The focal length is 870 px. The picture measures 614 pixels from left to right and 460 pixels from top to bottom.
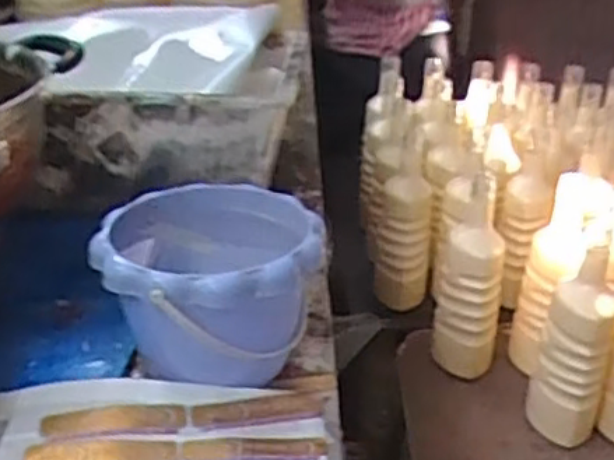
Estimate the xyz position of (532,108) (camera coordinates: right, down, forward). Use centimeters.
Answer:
(38.6, -20.9, 148.1)

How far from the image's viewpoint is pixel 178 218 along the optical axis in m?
0.647

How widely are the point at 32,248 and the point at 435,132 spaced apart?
82.9 cm

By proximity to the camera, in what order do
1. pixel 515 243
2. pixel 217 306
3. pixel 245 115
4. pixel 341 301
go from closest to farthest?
pixel 217 306, pixel 245 115, pixel 515 243, pixel 341 301

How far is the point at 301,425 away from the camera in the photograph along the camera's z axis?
57.7 centimetres

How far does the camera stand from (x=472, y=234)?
1.053 m

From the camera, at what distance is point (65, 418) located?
561mm

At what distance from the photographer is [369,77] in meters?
1.878

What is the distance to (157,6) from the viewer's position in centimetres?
110.4

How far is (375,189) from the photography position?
4.613ft

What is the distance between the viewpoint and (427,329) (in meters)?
1.247

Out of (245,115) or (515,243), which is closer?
(245,115)

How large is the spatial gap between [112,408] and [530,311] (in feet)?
2.168

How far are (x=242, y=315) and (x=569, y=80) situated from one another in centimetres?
120.5

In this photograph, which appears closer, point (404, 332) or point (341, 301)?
point (404, 332)

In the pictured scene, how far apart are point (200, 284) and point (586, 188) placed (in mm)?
767

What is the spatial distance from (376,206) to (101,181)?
0.607m

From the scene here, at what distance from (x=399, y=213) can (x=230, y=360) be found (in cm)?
71.3

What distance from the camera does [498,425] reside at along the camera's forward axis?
1.024m

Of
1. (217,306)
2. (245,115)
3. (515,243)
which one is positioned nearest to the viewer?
(217,306)

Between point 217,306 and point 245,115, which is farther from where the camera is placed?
point 245,115

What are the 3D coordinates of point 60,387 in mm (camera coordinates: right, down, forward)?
(-164, 106, 580)

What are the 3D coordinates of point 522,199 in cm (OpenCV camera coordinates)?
(31.0, -4.4, 124.2)
